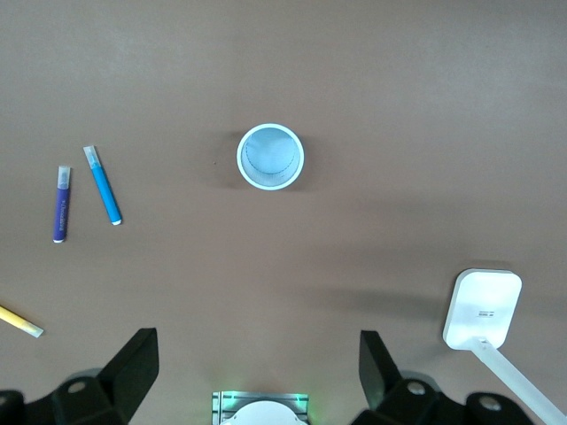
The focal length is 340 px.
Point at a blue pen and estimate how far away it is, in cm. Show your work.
Location: (97, 170)
Opposite edges: (88, 146), (117, 224)
Apparent size = sqrt((117 - 88)^2 + (224 - 146)^2) = 83 px
Physical size: about 13.3 cm
Depth = focal length * physical size / apparent size = 340 * 13.3 / 83 = 54.5 cm
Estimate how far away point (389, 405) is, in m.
0.098
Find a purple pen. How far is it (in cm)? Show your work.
Location: (62, 204)
Opposite edges: (58, 242), (65, 166)
Apparent size = sqrt((65 - 58)^2 + (242 - 166)^2) = 76 px
Physical size: about 13.0 cm
Depth = focal length * physical size / apparent size = 340 * 13.0 / 76 = 58.2 cm
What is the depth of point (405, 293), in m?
0.640
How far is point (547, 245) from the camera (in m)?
0.624
